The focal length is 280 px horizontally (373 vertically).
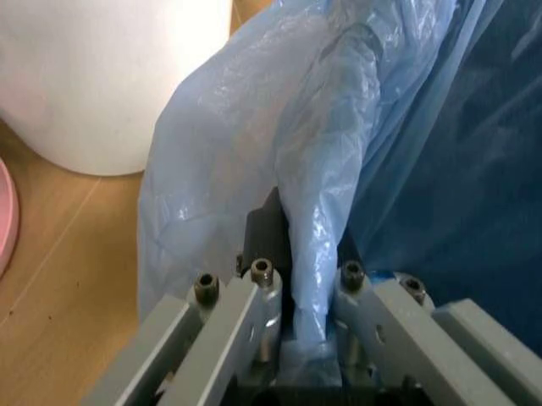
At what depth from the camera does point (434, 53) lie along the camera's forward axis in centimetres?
14.3

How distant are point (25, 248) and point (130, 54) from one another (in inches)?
9.81

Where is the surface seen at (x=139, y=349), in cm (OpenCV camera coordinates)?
(-3.3, 2.8, 7.0)

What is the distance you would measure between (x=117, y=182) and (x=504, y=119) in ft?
1.39

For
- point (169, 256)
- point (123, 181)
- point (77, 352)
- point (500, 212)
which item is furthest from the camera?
point (123, 181)

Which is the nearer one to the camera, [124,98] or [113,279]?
[124,98]

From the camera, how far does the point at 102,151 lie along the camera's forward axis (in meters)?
0.34

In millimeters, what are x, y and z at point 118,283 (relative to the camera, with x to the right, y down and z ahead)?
(-193, 76, 351)

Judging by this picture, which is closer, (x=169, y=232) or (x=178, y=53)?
(x=169, y=232)

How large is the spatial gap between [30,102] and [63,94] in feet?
0.14

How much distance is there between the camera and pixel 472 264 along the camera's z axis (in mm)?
224

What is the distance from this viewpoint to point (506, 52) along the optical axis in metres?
0.16

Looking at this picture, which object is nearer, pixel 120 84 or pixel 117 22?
pixel 117 22

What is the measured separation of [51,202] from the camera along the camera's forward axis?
364 millimetres

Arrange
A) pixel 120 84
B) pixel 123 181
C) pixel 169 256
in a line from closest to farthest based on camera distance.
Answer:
1. pixel 169 256
2. pixel 120 84
3. pixel 123 181

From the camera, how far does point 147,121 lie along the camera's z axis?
321 mm

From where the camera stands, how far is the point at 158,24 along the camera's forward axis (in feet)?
0.80

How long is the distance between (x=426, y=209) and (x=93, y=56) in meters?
0.30

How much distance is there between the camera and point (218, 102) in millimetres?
173

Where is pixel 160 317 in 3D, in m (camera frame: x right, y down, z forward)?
(-0.031, 0.024, 0.078)

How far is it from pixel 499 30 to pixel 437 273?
150 millimetres

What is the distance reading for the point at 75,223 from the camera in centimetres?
36.2

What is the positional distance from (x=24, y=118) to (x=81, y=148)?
0.06 m
